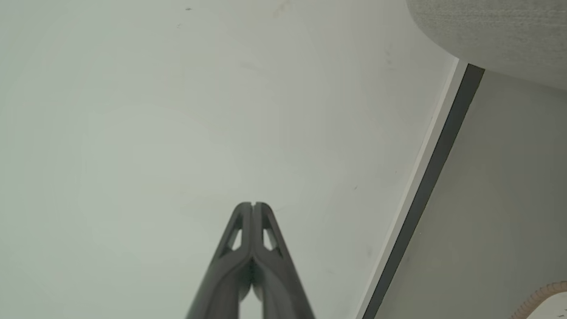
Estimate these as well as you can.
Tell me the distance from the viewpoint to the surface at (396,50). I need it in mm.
618 millimeters

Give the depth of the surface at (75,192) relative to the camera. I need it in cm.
63.9 centimeters

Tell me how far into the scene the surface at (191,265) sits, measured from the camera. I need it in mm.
773 millimeters

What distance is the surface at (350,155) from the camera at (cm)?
69.9 centimeters

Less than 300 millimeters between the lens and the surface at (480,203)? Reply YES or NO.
NO

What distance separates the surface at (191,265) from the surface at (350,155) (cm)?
51.1 centimeters

